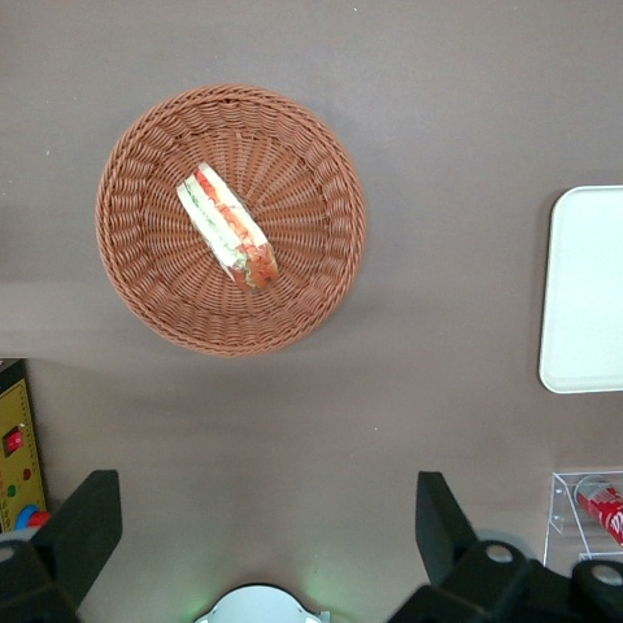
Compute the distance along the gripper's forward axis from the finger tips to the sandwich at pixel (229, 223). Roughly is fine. ~0.36m
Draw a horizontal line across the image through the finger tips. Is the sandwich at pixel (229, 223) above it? yes
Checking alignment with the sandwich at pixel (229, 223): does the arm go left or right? left
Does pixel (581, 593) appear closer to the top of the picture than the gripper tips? no
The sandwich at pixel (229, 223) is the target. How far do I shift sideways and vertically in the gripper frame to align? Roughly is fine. left: 0.07m and up: 0.09m
